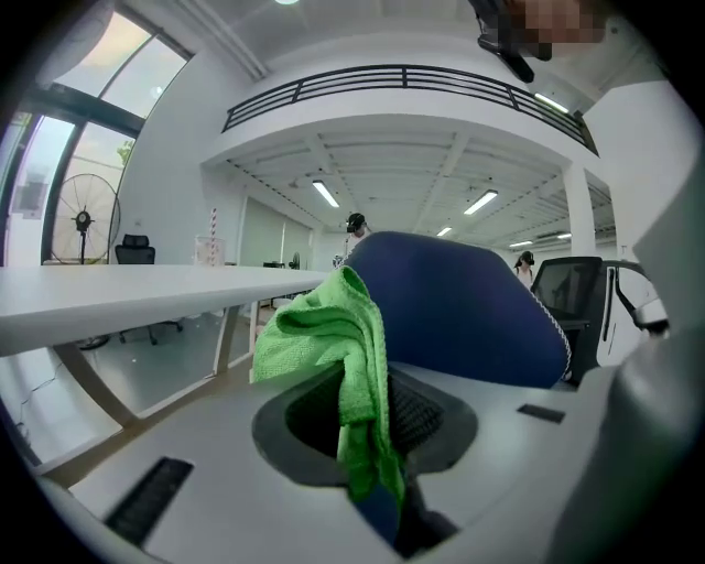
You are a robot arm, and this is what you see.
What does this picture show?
It shows a green cloth at the gripper in front of a dark blue rounded object, inside a large white room with a table, a fan and people in the background.
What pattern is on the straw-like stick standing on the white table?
Red and white stripes
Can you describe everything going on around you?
A green cloth hangs in front of me at my gripper, with a dark blue rounded object just behind it and a white table to the left. The room is a bright, white-walled space with a railed upper level, ceiling lights, tall windows and a large standing fan. A couple of people wearing dark headgear are in the background.
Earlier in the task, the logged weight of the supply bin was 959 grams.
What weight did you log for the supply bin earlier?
The supply bin's logged weight was 959 grams.
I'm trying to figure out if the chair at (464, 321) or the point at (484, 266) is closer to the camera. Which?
Looking at the chair at (464, 321) and the point at (484, 266), what sits nearer the lens is the chair at (464, 321).
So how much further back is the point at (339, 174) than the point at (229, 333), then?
Subtracting the depth of the point at (229, 333) from that of the point at (339, 174) gives 2.52 meters.
